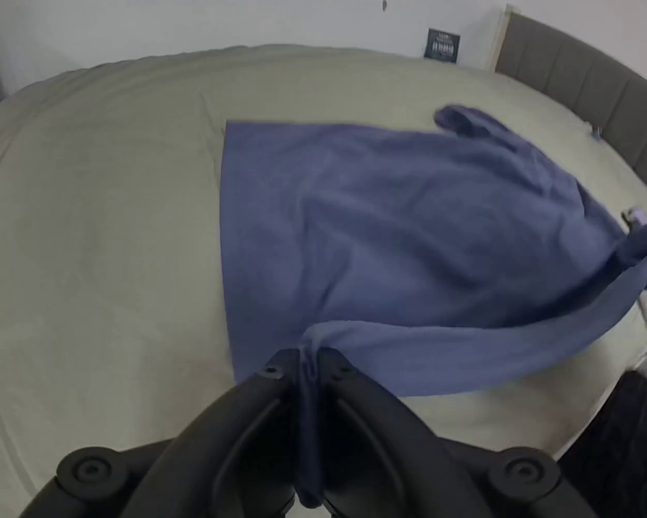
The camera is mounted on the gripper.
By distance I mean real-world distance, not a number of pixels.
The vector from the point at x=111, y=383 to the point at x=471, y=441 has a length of twenty-eight centimetres.
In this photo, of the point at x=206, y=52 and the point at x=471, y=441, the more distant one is the point at x=206, y=52.
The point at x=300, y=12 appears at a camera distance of seventy-nine centimetres.
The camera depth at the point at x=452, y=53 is one hundred two centimetres.
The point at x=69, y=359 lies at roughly eighteen centimetres from the camera.
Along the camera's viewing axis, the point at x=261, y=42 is eighty-four centimetres out.
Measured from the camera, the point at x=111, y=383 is eighteen centimetres away.
